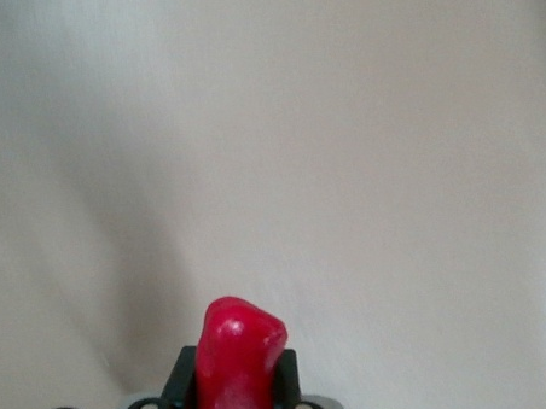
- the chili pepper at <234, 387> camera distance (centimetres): 13
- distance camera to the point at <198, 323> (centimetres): 27
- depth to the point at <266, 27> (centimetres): 27
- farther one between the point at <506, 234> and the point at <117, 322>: point at <506, 234>
